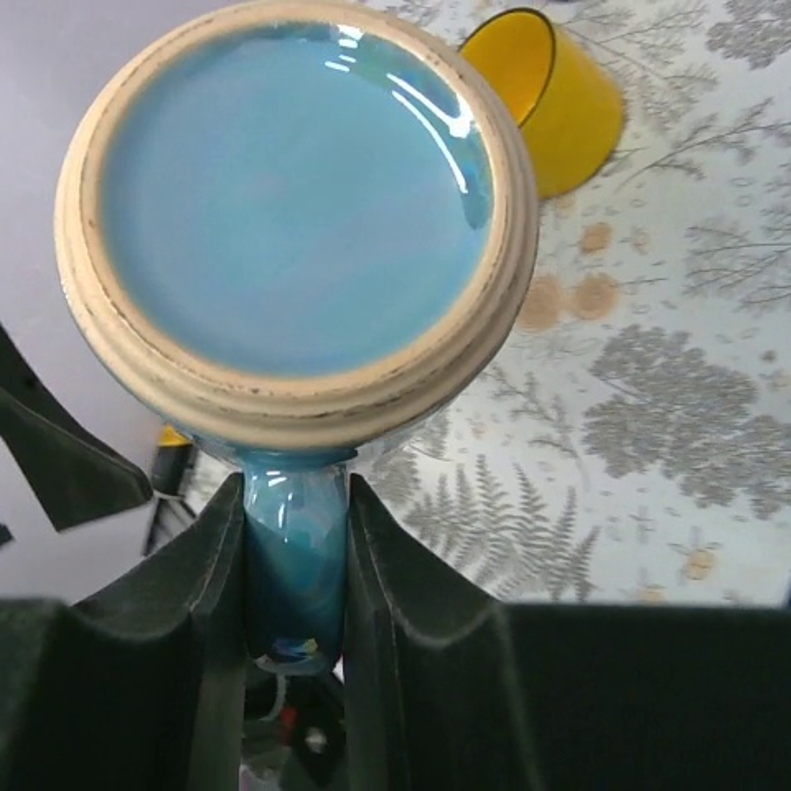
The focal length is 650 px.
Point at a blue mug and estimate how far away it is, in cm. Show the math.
Position in the image: (299, 206)
Endpoints: (56, 199), (446, 403)
Apparent size = √((446 − 56)² + (403 − 199)²) = 440 px
Real size ≈ 7.2 cm
Depth = focal length × real size / apparent size = 650 × 7.2 / 440 = 10.6 cm
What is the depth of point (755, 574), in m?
0.317
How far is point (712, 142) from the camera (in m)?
0.360
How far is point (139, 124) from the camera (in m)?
0.109
